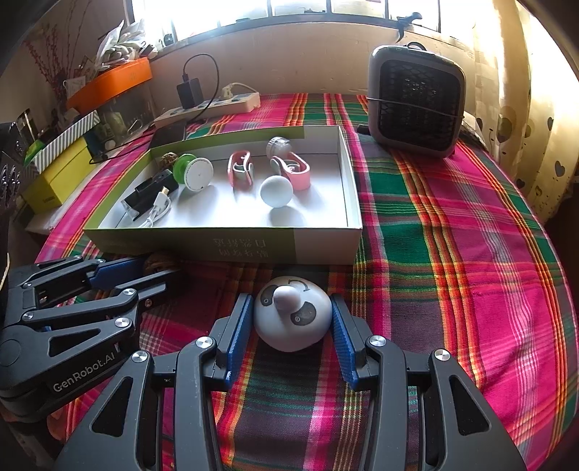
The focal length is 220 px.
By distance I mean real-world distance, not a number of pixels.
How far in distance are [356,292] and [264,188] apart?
0.335 feet

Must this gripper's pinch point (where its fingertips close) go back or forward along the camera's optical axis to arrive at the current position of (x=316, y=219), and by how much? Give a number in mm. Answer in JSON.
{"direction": "forward", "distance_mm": 40}

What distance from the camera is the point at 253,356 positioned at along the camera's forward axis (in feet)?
0.364

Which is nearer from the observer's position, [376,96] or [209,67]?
[376,96]

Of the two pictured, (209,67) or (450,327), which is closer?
(450,327)

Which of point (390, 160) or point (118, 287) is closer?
point (118, 287)

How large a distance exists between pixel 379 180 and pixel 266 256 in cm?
13.8

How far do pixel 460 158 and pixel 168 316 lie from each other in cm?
37.9

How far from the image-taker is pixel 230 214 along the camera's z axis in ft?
0.598

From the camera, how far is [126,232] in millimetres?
137

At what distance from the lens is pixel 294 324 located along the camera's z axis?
0.333 ft

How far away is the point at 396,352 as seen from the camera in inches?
2.69

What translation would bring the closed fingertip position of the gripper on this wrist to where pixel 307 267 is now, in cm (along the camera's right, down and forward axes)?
(1.2, -2.1, 1.3)

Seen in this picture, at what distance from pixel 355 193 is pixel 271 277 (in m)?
0.075

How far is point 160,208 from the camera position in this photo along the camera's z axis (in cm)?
18.9

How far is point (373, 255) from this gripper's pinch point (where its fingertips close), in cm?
6.4

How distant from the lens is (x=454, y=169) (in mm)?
208

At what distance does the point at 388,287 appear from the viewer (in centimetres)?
12.7

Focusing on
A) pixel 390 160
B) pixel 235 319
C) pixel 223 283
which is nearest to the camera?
pixel 235 319

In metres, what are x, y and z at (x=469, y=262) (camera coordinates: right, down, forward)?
(0.140, 0.015, 0.130)

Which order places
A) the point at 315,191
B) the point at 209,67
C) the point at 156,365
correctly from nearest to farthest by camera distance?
1. the point at 156,365
2. the point at 315,191
3. the point at 209,67

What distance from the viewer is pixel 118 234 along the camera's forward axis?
5.57 inches

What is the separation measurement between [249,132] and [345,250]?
17.0 centimetres

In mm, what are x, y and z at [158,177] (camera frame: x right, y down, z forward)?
(-141, -72, 205)

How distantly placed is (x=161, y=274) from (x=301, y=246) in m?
0.087

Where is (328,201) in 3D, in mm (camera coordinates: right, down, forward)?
(33, -34, 180)

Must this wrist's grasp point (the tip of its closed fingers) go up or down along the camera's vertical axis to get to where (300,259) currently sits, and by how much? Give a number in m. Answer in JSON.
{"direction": "up", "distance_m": 0.026}
